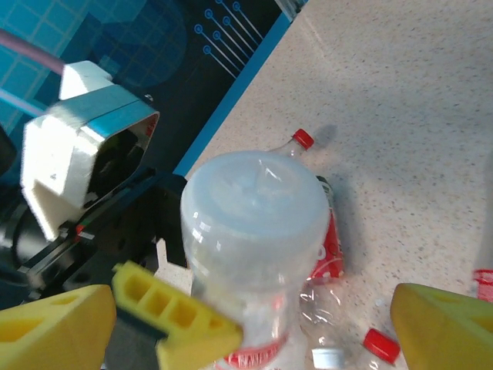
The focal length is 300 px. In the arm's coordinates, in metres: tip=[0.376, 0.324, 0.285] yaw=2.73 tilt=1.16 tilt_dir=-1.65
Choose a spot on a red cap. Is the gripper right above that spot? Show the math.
Red cap: pixel (382, 346)
Going straight down, the gripper lands at: (429, 355)
Offset right in the picture ≈ -0.028 m
Offset up in the picture ≈ 0.006 m
Picture right, in the arm's axes = (cos(yaw), sin(yaw)) = (cos(2.73), sin(2.73)) = (-0.916, 0.400)
Picture up, in the arm's axes = (-sin(yaw), cos(yaw)) = (-0.400, -0.916)
Move = offset right × picture right + offset up × picture up = -0.028 × (-0.916, 0.400) + 0.006 × (-0.400, -0.916) = (0.023, -0.017) m
Goal = tip + move = (0.376, 0.324) + (0.023, -0.017) = (0.399, 0.307) m
Distance to move = √(0.023² + (-0.017)²) = 0.029 m
Lined up (within 0.02 m)? 0.029 ≥ 0.02, so no
